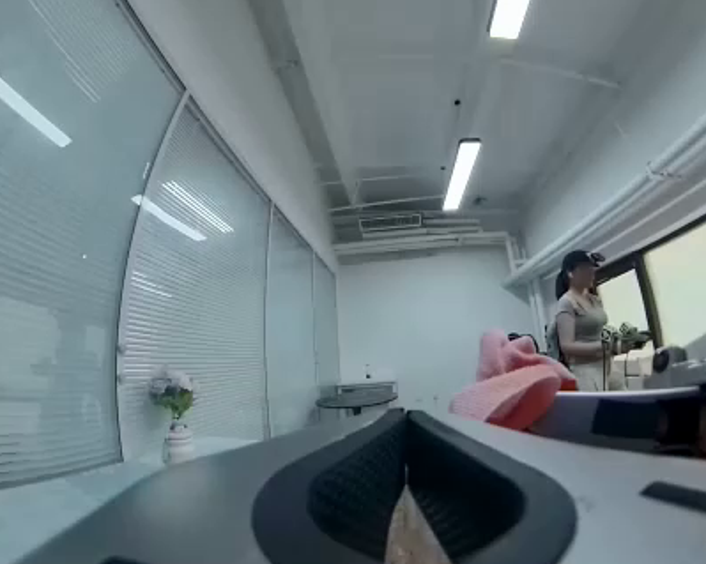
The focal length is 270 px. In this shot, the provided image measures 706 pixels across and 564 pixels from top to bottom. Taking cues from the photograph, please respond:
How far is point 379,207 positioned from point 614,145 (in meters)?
3.232

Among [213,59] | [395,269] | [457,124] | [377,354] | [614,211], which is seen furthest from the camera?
[395,269]

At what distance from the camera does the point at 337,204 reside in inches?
164.45

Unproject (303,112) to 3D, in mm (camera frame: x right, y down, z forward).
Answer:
(-601, -1860, 2685)

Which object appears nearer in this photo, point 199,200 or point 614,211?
point 199,200

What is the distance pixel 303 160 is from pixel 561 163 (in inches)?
129.90

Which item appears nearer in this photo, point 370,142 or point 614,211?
point 614,211

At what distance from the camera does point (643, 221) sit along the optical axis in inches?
66.02

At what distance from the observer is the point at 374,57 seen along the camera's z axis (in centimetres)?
200.1

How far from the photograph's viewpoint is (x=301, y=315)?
266.1cm

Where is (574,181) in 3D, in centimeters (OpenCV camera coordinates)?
(264.8, -126.0, 244.5)

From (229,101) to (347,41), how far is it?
120.3 cm

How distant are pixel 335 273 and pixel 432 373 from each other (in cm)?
214.9

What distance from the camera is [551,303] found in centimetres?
327.7

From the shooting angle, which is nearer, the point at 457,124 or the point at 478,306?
the point at 457,124

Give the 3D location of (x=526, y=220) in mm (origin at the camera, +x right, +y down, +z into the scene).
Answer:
(2754, -1014, 3649)

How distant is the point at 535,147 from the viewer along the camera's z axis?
261.0 cm

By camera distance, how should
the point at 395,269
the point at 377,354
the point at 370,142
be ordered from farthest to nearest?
1. the point at 395,269
2. the point at 377,354
3. the point at 370,142

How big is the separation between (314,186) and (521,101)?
2660 mm

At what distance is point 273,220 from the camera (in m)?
2.232

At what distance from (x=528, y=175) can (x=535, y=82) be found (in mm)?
1523

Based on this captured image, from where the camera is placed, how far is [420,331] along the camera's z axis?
388.5cm

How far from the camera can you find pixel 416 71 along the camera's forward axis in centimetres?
209.3
